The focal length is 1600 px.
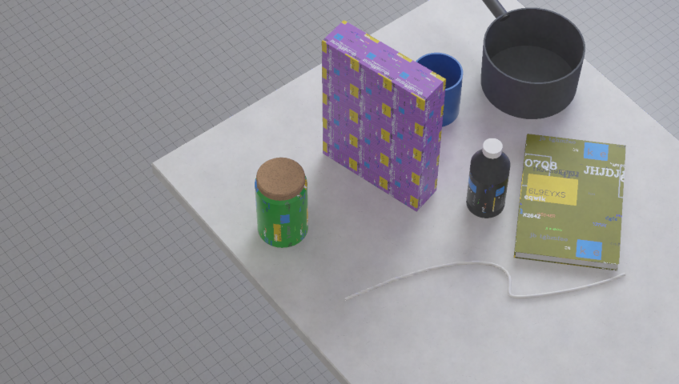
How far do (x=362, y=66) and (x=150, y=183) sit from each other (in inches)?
46.26

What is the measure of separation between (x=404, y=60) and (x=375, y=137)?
0.160 metres

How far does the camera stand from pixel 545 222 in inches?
100.36

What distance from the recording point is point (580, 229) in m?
2.542

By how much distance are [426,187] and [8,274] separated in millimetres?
1150

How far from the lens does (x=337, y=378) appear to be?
95.55 inches

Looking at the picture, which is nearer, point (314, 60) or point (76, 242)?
point (76, 242)

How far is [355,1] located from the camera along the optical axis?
149.54 inches

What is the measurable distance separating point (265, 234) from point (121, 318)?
0.843 meters

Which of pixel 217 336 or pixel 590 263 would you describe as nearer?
pixel 590 263

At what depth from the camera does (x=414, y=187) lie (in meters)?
2.537

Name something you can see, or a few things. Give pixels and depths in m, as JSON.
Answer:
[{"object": "bottle", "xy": [488, 180], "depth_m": 2.495}, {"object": "pot", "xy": [531, 61], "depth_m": 2.769}]

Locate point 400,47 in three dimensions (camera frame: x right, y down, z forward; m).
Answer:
(0.107, -0.252, 2.792)

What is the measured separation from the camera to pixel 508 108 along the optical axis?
2.691 metres

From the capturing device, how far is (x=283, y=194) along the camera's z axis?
2429mm

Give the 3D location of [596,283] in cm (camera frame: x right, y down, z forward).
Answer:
(40.0, 14.3, 249.6)

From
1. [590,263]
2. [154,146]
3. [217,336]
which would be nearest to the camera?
[590,263]

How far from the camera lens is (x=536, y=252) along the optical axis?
99.03 inches
